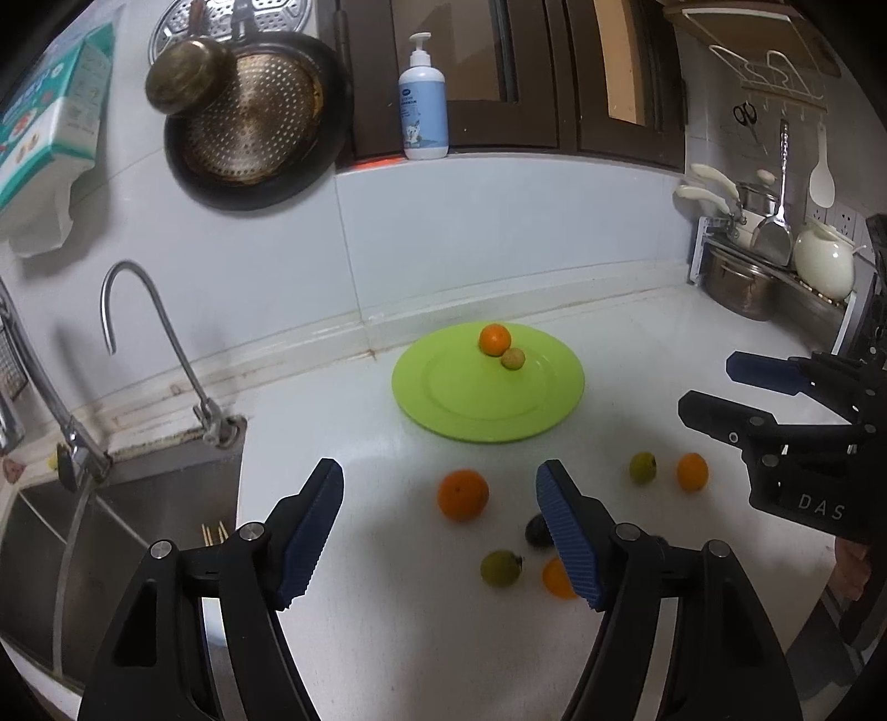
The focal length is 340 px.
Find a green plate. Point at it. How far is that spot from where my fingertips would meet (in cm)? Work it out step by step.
Where the fingertips would meet: pixel (439, 465), depth ≈ 13.1 cm
Green plate: pixel (457, 391), depth ≈ 37.8 cm
Ahead = object depth - fingertip depth = 37.8 - 13.1 = 24.7 cm
Right of the fingertips ≈ 2.0 cm
Down from the fingertips ≈ -1.8 cm
Total distance = √(ahead² + right² + down²) = √(24.7² + 2.0² + (-1.8)²) = 24.8 cm
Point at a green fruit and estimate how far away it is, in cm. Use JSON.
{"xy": [500, 569], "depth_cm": 19.8}
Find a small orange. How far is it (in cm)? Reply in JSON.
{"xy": [463, 494], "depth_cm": 24.1}
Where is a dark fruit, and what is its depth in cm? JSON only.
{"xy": [537, 534], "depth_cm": 21.9}
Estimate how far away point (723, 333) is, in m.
0.442
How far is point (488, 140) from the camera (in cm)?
41.7
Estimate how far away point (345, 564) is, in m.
0.228
